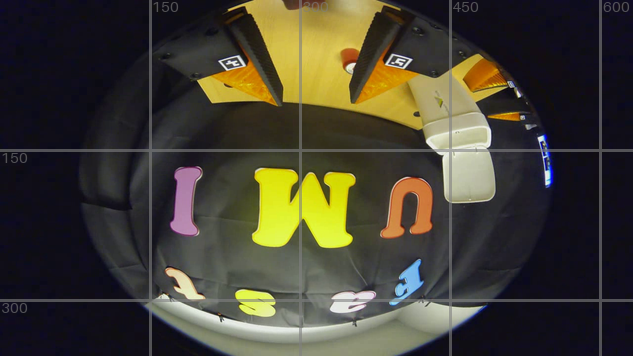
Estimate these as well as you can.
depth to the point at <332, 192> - 21.2 in.
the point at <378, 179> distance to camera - 22.8 in.
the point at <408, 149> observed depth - 24.8 in.
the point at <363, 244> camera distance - 21.3 in.
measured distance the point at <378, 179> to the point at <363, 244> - 11.7 in.
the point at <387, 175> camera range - 23.2 in.
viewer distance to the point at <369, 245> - 21.5 in.
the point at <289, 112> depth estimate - 23.7 in.
